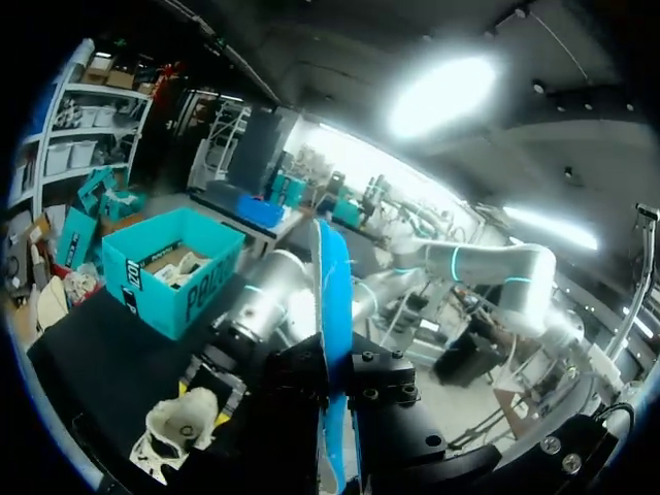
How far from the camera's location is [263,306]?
0.38 metres

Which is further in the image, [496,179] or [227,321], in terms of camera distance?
[496,179]

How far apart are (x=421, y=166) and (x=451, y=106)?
3293 mm

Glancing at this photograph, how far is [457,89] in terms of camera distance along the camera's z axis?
157.4 centimetres

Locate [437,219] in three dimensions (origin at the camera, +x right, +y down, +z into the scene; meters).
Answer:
(0.654, -0.230, 1.296)

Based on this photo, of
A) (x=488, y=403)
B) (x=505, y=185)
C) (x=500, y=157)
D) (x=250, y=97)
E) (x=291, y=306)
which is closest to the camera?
(x=291, y=306)

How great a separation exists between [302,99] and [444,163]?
169.63 inches

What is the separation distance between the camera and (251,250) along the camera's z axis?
73.75 inches

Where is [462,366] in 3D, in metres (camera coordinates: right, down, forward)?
(1.196, 1.066, 1.626)

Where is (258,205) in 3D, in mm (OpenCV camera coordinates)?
(-541, -338, 1412)

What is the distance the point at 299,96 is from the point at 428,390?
6.67 meters

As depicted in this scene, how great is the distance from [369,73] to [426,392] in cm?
453.1

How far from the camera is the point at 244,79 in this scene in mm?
3493

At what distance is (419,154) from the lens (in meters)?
5.03

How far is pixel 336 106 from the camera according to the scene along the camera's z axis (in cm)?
496.3

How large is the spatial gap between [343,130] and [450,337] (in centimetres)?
534.4

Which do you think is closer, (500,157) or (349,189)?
(500,157)

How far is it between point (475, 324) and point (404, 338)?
2.558 feet

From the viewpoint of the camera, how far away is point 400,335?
6.604ft

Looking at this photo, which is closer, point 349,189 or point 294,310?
point 294,310

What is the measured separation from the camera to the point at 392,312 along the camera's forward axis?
7.779 feet

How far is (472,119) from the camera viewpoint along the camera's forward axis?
91.02 inches

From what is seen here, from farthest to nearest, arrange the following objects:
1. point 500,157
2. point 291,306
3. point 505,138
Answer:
point 500,157
point 505,138
point 291,306
